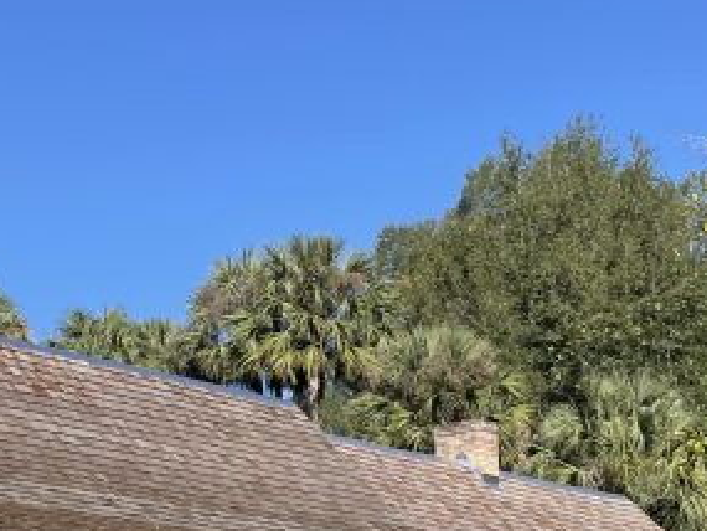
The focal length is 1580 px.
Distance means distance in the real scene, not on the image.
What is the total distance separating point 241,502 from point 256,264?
2197cm

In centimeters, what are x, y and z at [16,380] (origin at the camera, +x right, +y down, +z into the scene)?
(-402, 138, 1863)

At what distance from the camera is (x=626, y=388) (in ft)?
126

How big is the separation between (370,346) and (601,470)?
7103 millimetres

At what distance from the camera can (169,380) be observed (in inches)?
835

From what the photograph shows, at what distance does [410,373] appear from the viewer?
40.2 metres

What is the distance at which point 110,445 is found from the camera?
18.6 meters

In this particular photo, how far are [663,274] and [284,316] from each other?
1754cm

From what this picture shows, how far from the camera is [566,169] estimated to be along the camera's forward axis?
5823 centimetres

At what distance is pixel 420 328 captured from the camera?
139ft

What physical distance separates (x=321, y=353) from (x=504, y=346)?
48.5 feet

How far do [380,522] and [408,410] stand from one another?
1848cm

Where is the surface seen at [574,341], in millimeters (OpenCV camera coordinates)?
(6902, 2456, 52837)

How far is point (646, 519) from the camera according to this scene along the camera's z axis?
30394 mm

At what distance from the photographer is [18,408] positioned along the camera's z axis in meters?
18.0

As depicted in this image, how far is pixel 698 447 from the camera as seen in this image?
1029 cm

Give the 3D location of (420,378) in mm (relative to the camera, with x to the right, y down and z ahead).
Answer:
(1594, 2811, 40131)
